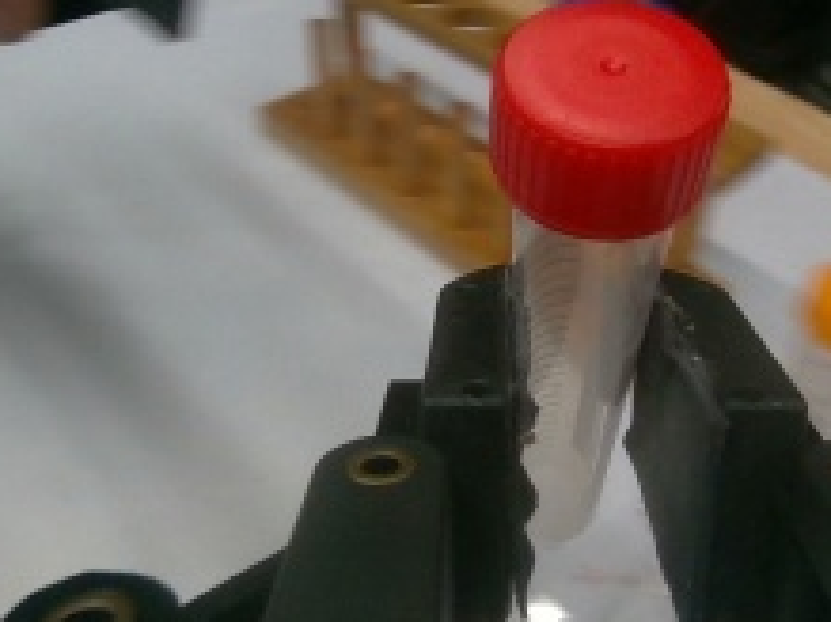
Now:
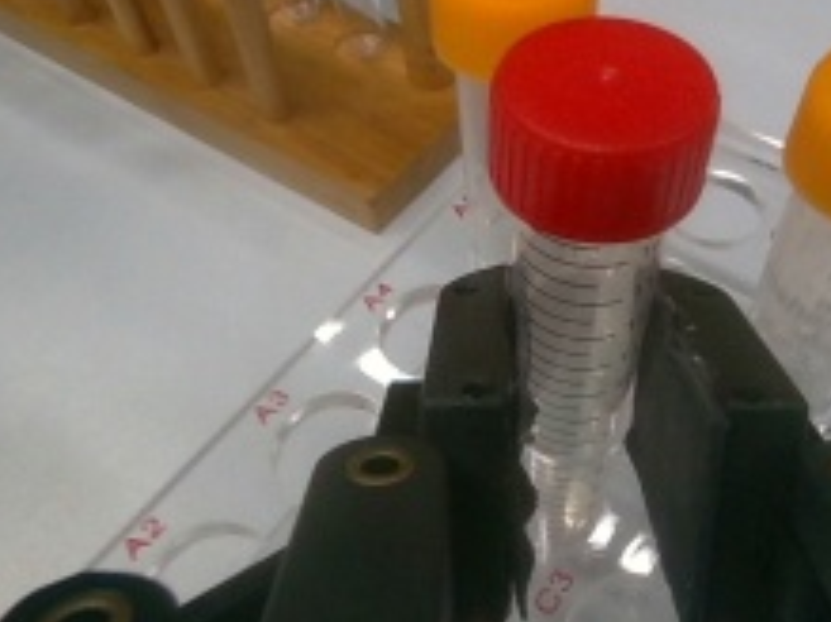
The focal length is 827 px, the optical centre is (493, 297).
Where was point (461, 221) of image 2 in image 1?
hidden
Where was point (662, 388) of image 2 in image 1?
on the gripper
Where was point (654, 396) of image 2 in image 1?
on the gripper
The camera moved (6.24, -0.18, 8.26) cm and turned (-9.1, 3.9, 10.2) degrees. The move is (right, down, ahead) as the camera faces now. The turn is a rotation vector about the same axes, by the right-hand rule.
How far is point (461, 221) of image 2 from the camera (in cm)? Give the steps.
Match in image 1: hidden, so can't triangulate
Depth ≈ 13.2 cm
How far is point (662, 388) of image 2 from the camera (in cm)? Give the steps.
Match in image 1: it moves with the camera, so can't triangulate
Depth ≈ 8.5 cm
